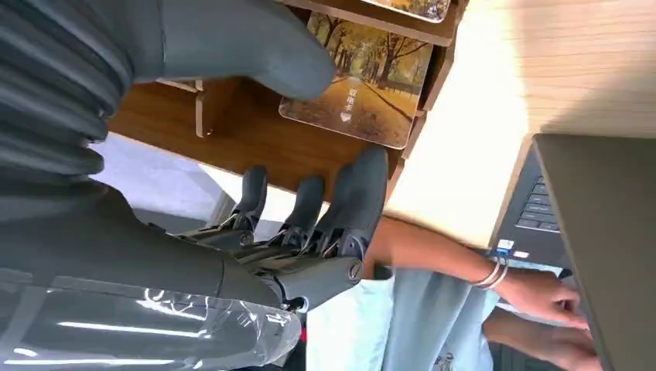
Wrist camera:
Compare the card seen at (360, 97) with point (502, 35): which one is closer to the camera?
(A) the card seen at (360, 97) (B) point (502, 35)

A

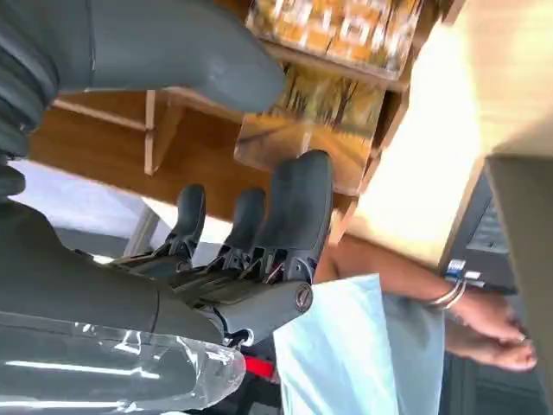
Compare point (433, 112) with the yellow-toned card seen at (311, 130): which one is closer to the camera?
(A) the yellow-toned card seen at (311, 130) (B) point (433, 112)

A

